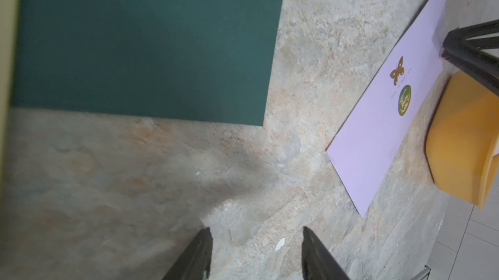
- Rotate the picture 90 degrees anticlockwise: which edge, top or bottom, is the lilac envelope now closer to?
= top
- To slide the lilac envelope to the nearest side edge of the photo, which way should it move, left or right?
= right
